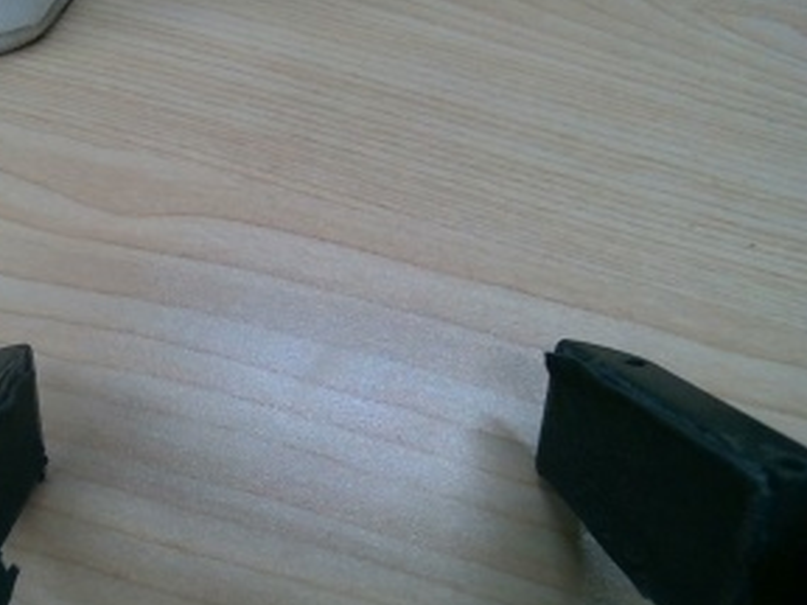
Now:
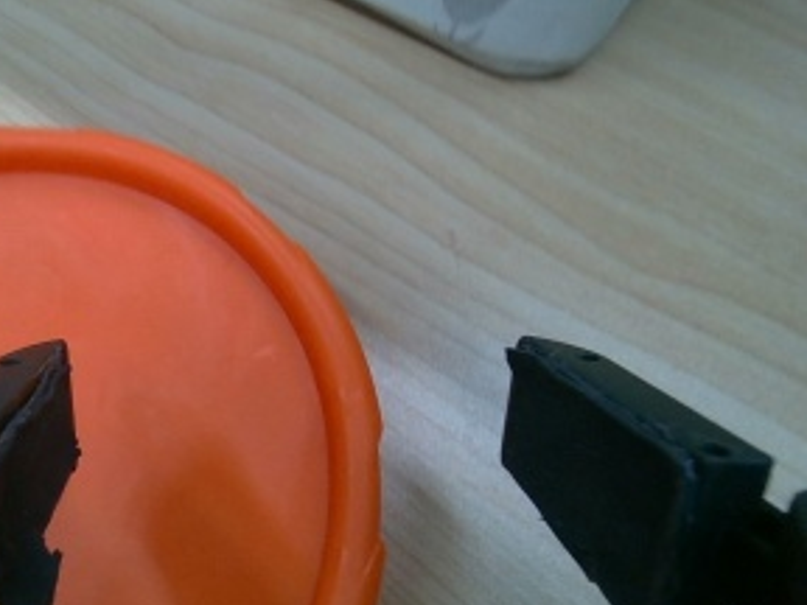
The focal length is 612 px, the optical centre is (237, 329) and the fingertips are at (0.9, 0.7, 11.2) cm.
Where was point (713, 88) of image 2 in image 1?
[184, 23]
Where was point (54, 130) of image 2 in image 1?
out of view
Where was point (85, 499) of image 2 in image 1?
out of view
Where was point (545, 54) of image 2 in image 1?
out of view
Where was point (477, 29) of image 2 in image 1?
out of view
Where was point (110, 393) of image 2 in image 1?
out of view
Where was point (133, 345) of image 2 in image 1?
out of view
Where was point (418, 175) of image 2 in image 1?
out of view
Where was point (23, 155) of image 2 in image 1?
out of view
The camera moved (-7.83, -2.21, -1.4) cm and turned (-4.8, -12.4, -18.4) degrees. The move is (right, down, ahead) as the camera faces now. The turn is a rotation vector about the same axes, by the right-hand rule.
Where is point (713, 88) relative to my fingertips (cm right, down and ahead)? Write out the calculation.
Match in image 1: (184, 23)
Lens distortion: small
Corrected for the turn = (184, 23) rotated by (4.8, 12.4, 18.4) degrees = (431, -31)
Shift in x = 431 − 713 = -282 px
Pixels from centre = 431 − 237 = 194 px
Depth = (focal length × move right − pixels from centre × move ahead) ÷ shift = (612 × (-7.83) − 194 × (-1.4)) ÷ (-282) = (-4791.96 − (-271.6)) ÷ (-282) = -4520.36 ÷ (-282) = 16.0 cm
Right of the camera ≈ 12.6 cm
Down from the camera ≈ -6.4 cm
From the fingertips = (right, down, depth) − fingertips = (12.6, -6.4, 16.0) − (0.9, 0.7, 11.2) = (11.7, -7.1, 4.8) cm
Between the fingers? no
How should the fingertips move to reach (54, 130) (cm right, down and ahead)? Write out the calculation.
Match in image 1: out of view, so can't triangulate
Depth by eye ≈ 14.6 cm
Right of the camera = (x − centre x) × depth ÷ focal length = (54 − 237) × 14.6 ÷ 612 = -4.4 cm
Down from the camera = (y − centre y) × depth ÷ focal length = (130 − 329) × 14.6 ÷ 612 = -4.7 cm
From the fingertips = (right, down, depth) − fingertips = (-4.4, -4.7, 14.6) − (0.9, 0.7, 11.2) = (-5.3, -5.4, 3.4) cm
Between the fingers? no
